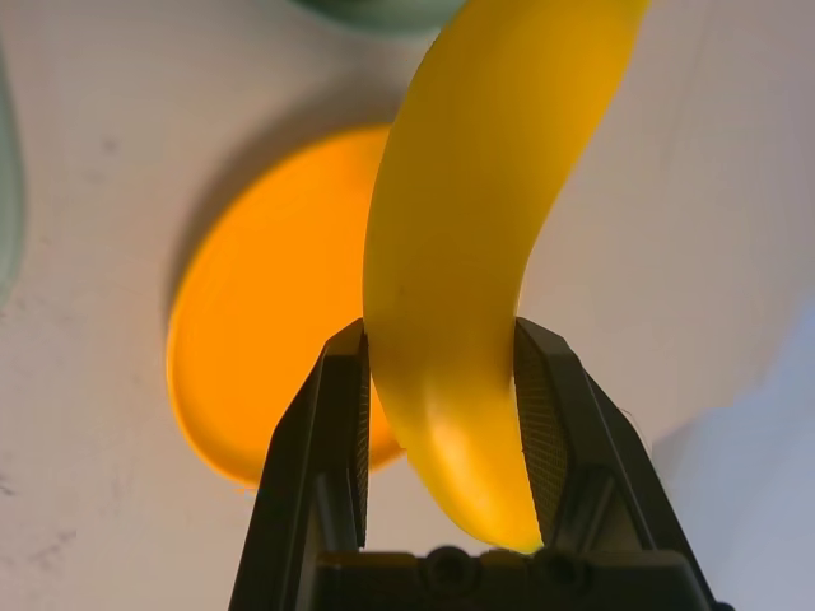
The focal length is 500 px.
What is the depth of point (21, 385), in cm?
19.4
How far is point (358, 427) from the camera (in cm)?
9.0
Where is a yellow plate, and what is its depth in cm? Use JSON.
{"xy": [274, 307], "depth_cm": 22.9}
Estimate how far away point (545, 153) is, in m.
0.104
